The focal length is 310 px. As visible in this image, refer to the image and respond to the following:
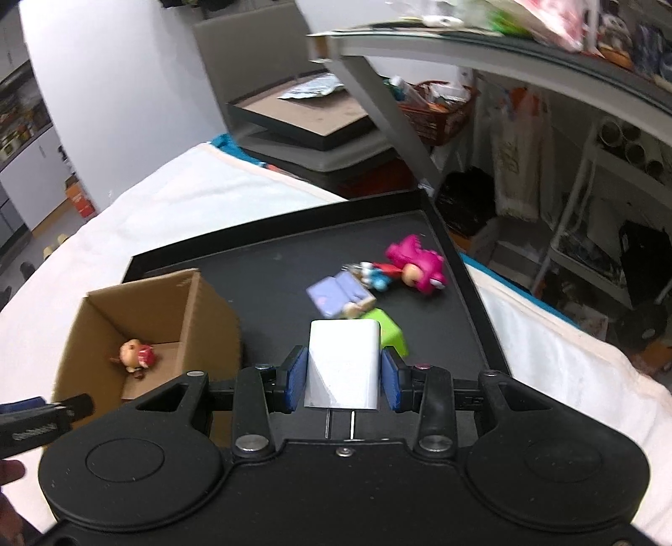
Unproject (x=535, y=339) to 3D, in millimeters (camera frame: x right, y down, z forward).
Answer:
(168, 55, 236)

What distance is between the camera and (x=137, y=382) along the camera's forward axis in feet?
0.833

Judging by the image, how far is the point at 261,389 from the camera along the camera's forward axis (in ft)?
0.266

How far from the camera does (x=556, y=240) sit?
509 millimetres

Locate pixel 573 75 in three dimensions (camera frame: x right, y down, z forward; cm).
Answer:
(17.0, -15.1, 14.8)

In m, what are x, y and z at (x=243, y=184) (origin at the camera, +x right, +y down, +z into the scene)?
(-0.164, -0.152, 0.477)

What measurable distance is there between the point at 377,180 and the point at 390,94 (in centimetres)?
27.1

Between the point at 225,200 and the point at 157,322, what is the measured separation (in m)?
0.260

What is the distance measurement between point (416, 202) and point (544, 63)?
22.2 centimetres

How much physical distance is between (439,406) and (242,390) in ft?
0.171

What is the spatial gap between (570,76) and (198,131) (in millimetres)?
1647

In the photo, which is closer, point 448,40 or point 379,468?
point 379,468

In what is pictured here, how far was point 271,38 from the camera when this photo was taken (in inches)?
27.19

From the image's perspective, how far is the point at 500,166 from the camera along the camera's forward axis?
515 mm

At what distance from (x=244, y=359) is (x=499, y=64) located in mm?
347

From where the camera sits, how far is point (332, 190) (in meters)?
0.545

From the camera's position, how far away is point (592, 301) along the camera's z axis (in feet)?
1.770

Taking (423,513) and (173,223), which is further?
(173,223)

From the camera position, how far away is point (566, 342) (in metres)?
0.226

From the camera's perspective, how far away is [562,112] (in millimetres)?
448

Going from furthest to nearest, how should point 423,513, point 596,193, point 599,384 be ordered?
1. point 596,193
2. point 599,384
3. point 423,513

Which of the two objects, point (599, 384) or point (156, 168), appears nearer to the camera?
point (599, 384)

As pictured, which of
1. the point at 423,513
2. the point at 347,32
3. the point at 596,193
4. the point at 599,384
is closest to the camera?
the point at 423,513
